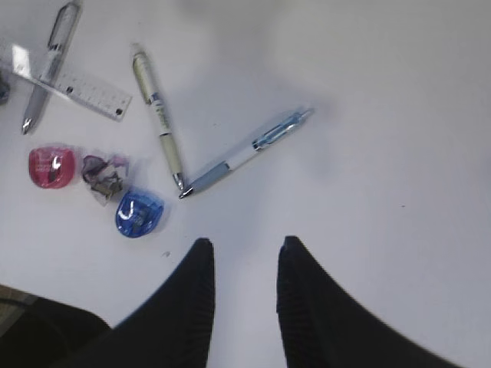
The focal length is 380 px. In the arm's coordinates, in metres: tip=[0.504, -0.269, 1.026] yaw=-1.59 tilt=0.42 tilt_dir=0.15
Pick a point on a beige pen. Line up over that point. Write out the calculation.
Beige pen: pixel (142, 69)
Where the gripper would land: (256, 192)
Gap right in the image ≈ -0.109 m
Gap up in the image ≈ 0.118 m
Image right, in the arm's axes = (cos(yaw), sin(yaw)) = (cos(-1.59), sin(-1.59)) = (-0.019, -1.000)
Image up, in the arm's axes = (-sin(yaw), cos(yaw)) = (1.000, -0.019)
Move = gap right × image right + gap up × image up = -0.109 × (-0.019, -1.000) + 0.118 × (1.000, -0.019) = (0.120, 0.107) m
Goal = tip + move = (0.504, -0.269) + (0.120, 0.107) = (0.624, -0.162) m
Length of the move = √(0.120² + 0.107²) = 0.161 m
Lined up already (within 0.02 m)? 0.161 ≥ 0.02, so no
